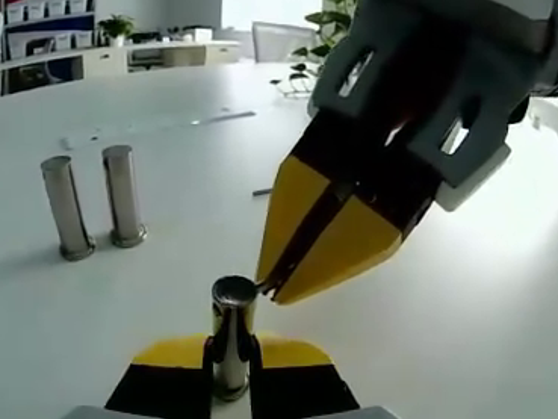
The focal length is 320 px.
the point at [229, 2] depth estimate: 366.4 centimeters
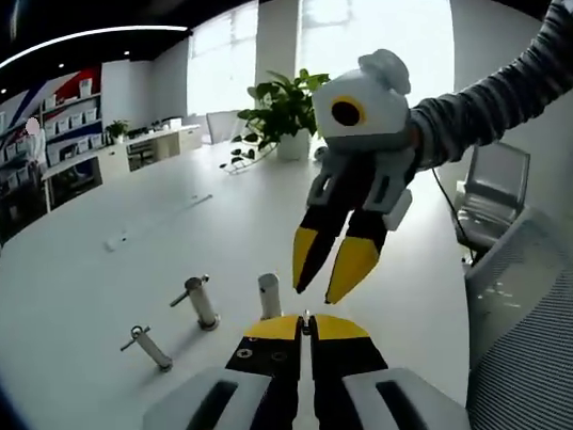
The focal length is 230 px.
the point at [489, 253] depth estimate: 24.2 centimeters
